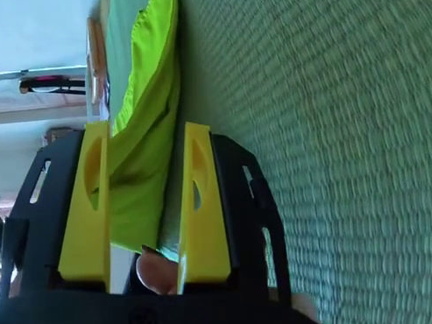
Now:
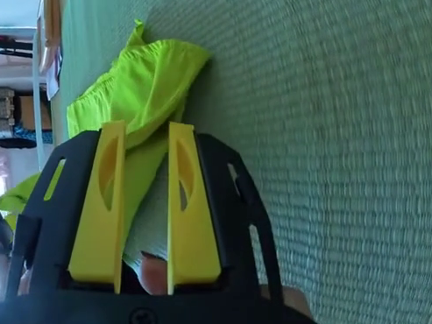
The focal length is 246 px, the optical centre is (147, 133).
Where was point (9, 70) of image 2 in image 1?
[67, 110]
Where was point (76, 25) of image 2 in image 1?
[115, 48]
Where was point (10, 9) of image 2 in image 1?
[61, 50]
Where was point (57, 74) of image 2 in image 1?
[107, 101]
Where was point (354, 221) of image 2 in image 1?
[326, 47]
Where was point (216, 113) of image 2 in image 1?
[203, 43]
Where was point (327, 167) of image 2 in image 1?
[281, 16]
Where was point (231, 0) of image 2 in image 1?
out of view
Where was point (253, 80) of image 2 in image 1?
out of view
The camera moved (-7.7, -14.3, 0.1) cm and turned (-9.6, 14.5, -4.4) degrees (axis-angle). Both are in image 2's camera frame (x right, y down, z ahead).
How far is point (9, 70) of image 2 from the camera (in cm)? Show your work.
Match in image 1: (67, 110)
Lens distortion: too large to triangulate
Depth: about 311.9 cm
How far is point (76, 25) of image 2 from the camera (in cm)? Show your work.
Match in image 1: (115, 48)
Lens distortion: too large to triangulate
Depth: about 98.4 cm
